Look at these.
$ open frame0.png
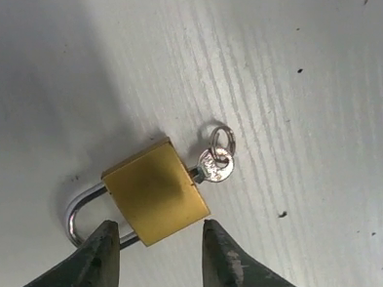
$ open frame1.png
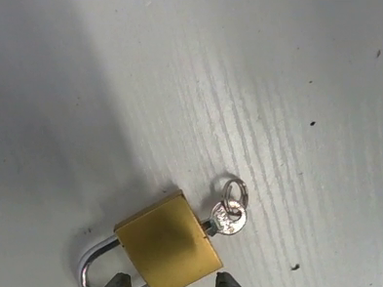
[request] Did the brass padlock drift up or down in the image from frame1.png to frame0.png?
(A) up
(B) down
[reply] (A)
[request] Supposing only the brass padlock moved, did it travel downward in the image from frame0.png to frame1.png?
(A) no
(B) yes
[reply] (B)
